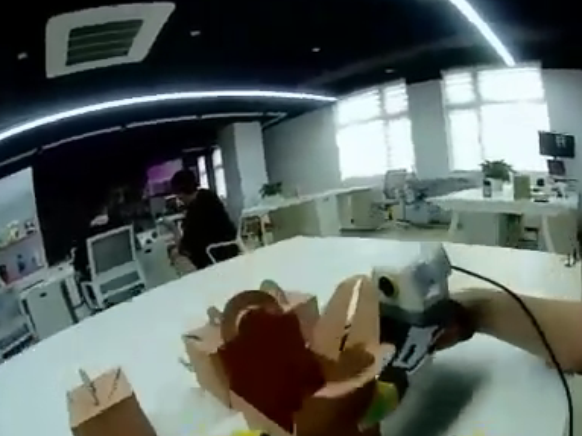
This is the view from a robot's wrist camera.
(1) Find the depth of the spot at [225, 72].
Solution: approx. 12.5 ft
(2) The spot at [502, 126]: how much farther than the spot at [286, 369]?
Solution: approx. 11.1 ft
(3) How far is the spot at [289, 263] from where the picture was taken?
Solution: approx. 3.3 ft
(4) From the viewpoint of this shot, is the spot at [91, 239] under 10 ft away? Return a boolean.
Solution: true
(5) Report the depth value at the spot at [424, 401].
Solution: approx. 1.0 ft
